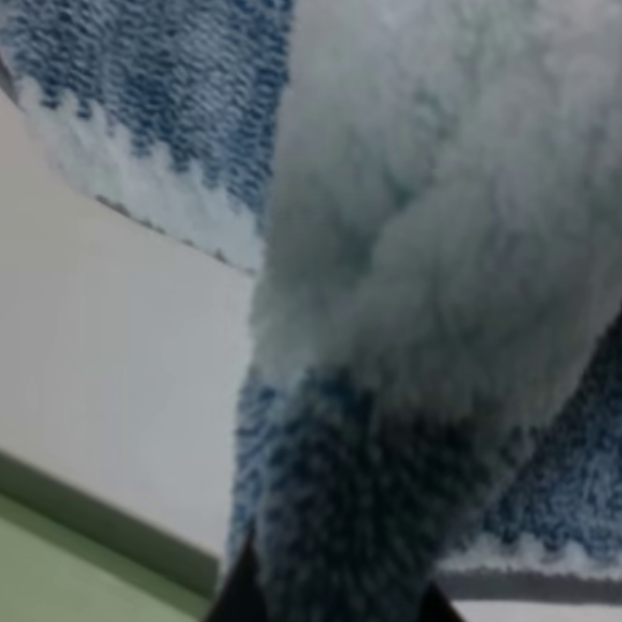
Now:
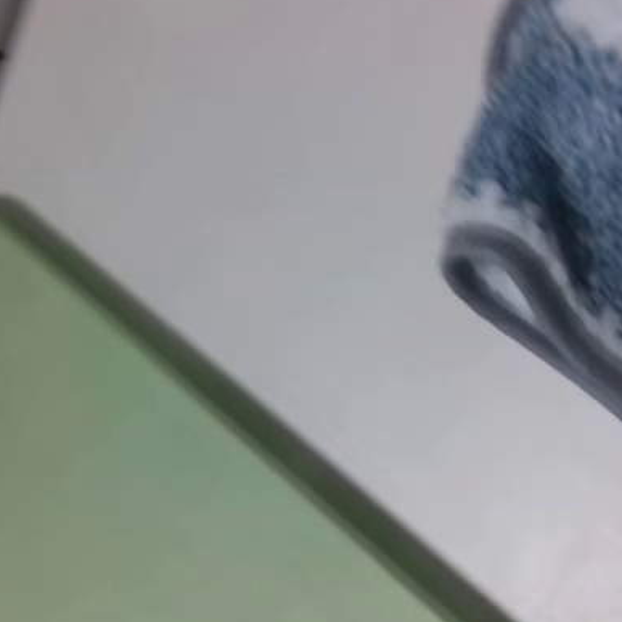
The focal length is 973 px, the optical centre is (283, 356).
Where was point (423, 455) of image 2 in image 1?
[66, 407]
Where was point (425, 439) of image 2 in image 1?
[60, 392]
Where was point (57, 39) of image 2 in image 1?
out of view
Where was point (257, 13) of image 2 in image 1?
out of view
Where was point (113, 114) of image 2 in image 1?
out of view
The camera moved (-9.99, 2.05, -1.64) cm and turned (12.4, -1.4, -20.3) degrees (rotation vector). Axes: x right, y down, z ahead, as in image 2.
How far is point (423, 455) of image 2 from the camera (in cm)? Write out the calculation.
Match in image 1: (66, 407)
Lens distortion: small
Corrected for the turn = (66, 407) rotated by (-12.4, 1.4, 20.3) degrees = (43, 541)
Disparity in x = 43 - 423 = -380 px
Pixels from centre = 43 - 283 = -240 px
Depth = (focal length × move right - pixels from centre × move ahead) / disparity = (973 × (-9.99) - (-240) × (-1.64)) / (-380) = (-9720.27 - 393.6) / (-380) = -10113.87 / (-380) = 26.6 cm
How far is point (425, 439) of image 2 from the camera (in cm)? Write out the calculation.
Match in image 1: (60, 392)
Lens distortion: small
Corrected for the turn = (60, 392) rotated by (-12.4, 1.4, 20.3) degrees = (44, 524)
Disparity in x = 44 - 425 = -381 px
Pixels from centre = 44 - 283 = -239 px
Depth = (focal length × move right - pixels from centre × move ahead) / disparity = (973 × (-9.99) - (-239) × (-1.64)) / (-381) = (-9720.27 - 391.96) / (-381) = -10112.23 / (-381) = 26.5 cm
